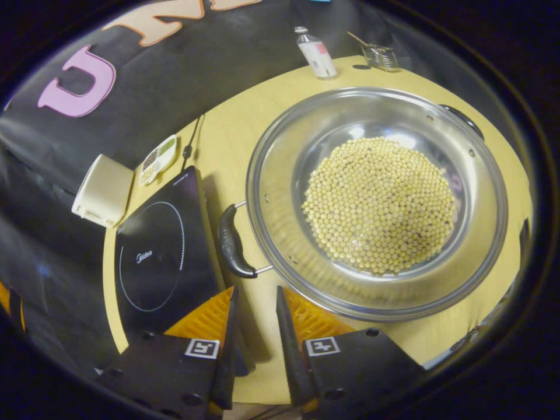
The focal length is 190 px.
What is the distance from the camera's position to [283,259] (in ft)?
0.529

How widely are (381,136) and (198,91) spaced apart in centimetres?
49.8

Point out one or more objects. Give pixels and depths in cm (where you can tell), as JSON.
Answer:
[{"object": "steel pot", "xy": [283, 233]}, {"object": "black induction cooktop", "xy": [160, 256], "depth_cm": 21.8}]

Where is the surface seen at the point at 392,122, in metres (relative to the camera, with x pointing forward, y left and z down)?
(0.193, -0.157, -0.132)

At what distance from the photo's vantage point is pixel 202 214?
0.228m

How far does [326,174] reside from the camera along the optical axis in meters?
0.233

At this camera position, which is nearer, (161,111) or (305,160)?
(305,160)

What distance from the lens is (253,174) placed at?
0.194 metres

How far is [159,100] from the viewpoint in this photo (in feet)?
1.168

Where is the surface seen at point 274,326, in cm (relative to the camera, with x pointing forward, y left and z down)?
(18.3, 0.1, 15.6)

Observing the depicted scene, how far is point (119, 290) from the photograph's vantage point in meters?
0.228

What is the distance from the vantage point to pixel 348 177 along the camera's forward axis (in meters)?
0.222

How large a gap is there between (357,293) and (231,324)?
119 mm

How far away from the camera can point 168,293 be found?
18.6cm

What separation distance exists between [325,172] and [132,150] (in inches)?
23.72

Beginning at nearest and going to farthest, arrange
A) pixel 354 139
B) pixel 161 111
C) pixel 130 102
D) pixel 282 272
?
pixel 282 272, pixel 354 139, pixel 130 102, pixel 161 111

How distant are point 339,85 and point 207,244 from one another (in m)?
0.452

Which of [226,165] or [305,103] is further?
[226,165]
